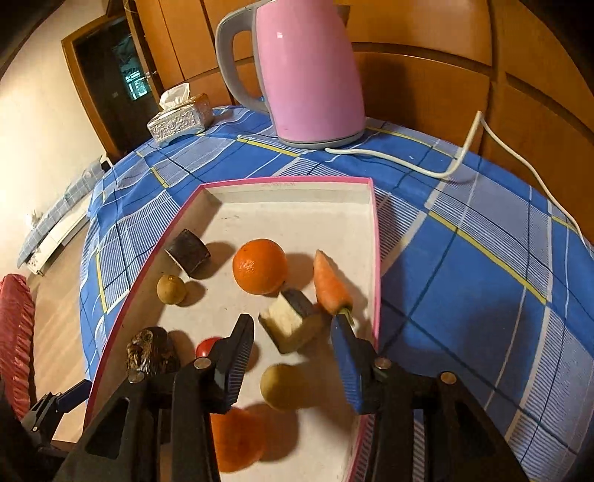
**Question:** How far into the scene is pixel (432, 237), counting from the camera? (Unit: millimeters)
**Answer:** roughly 179 mm

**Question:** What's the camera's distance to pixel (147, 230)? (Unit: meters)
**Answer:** roughly 0.268 m

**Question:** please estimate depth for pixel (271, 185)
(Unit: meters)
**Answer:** roughly 0.221 m

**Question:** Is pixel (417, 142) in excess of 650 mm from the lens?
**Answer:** nope

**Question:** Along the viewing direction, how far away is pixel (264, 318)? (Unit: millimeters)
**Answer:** roughly 131 mm

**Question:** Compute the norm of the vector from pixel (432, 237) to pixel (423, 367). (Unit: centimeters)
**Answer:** roughly 11.6 cm

